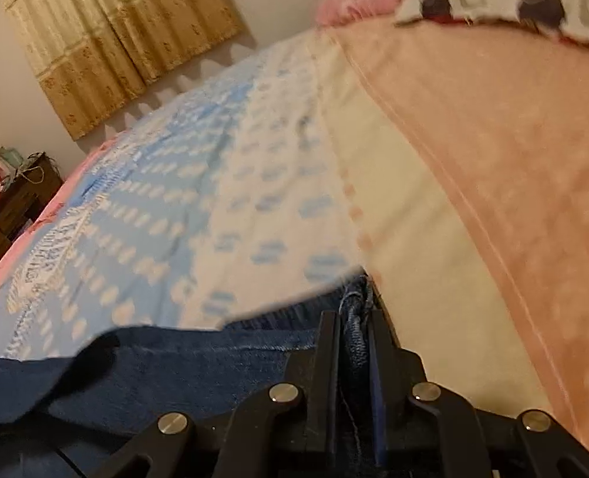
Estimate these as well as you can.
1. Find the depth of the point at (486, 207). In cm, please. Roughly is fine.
Its depth is about 21cm.
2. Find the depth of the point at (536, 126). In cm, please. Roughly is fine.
Its depth is about 24cm.
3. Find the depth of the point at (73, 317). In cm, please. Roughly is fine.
Its depth is about 39cm.
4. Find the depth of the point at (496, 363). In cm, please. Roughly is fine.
Its depth is about 15cm.
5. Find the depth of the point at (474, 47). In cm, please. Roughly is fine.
Its depth is about 40cm.
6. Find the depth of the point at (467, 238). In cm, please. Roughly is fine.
Its depth is about 20cm.
